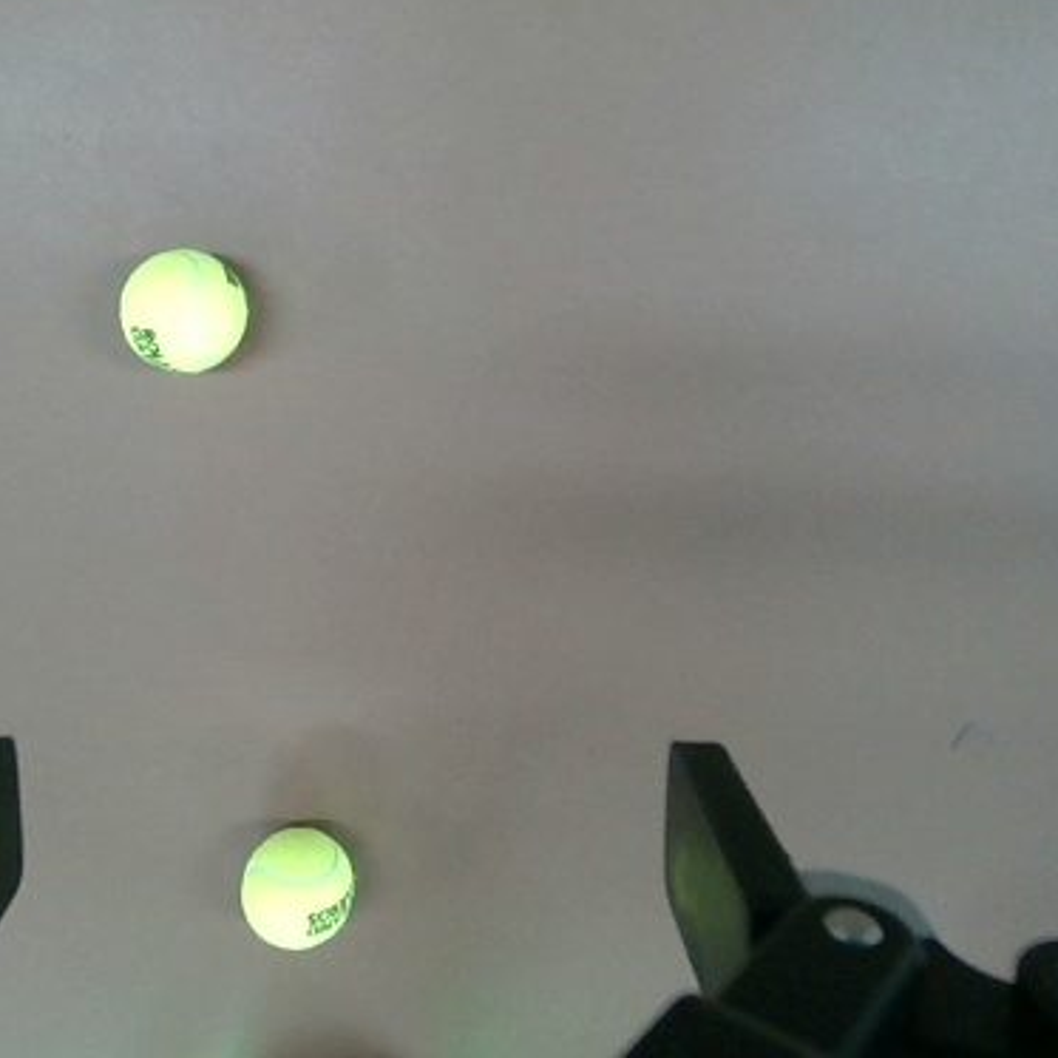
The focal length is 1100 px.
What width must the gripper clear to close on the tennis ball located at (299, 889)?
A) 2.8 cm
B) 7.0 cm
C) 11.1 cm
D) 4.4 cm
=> B
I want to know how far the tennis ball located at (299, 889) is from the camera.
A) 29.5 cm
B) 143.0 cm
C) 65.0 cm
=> C
